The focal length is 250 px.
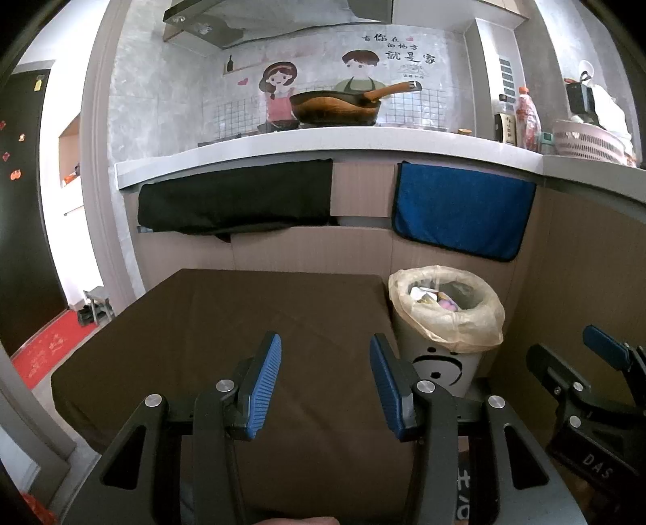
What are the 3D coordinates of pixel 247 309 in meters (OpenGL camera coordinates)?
(-0.151, -0.073, -0.472)

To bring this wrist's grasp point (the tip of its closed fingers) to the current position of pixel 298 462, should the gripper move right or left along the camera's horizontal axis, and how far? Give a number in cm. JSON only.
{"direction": "left", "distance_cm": 2.6}

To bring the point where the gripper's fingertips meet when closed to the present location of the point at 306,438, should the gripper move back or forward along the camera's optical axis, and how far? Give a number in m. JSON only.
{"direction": "forward", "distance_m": 0.096}

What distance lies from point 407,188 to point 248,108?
0.975m

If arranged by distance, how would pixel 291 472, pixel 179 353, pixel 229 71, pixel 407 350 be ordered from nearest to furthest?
1. pixel 291 472
2. pixel 179 353
3. pixel 407 350
4. pixel 229 71

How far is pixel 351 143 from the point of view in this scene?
487 mm

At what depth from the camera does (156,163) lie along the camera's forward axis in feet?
1.928

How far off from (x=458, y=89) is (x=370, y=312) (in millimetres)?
1096

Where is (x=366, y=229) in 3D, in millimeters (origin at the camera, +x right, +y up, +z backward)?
(103, 105, -587)

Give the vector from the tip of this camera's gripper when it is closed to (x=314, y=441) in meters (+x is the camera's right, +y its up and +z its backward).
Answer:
(-0.010, -0.147, -0.092)

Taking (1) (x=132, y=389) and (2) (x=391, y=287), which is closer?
(1) (x=132, y=389)

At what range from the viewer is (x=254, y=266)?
2.257 ft

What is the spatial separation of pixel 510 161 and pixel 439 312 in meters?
0.402

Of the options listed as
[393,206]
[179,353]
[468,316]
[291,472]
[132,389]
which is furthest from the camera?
[393,206]

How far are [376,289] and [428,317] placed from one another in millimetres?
163

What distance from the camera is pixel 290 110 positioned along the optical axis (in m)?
0.984

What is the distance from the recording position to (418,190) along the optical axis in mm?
515

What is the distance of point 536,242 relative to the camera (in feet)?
1.574

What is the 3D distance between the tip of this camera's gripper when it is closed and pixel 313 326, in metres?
0.300

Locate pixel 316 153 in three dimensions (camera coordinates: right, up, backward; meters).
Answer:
(-0.018, 0.280, -0.538)

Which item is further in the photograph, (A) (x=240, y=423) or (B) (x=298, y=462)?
(B) (x=298, y=462)

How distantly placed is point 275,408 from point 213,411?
238 millimetres

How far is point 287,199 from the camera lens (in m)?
0.574

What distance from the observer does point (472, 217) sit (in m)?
0.509

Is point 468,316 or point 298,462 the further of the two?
point 468,316

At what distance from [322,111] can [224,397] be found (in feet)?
2.519

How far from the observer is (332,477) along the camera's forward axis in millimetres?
182
